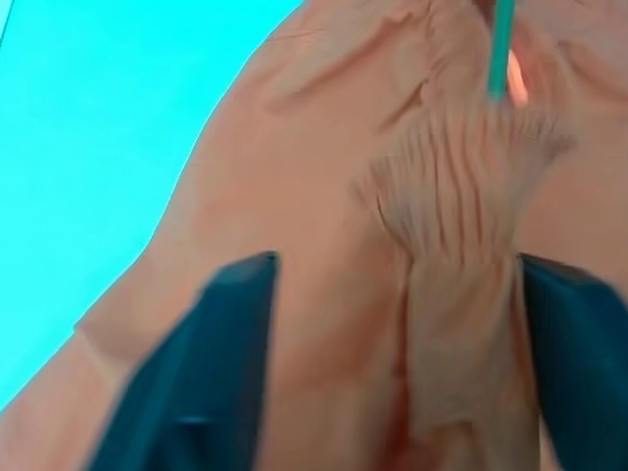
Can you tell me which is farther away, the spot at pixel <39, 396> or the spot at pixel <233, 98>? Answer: The spot at pixel <233, 98>.
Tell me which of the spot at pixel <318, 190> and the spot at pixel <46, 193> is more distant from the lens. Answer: The spot at pixel <46, 193>.
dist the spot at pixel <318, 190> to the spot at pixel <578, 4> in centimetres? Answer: About 16.4 cm.
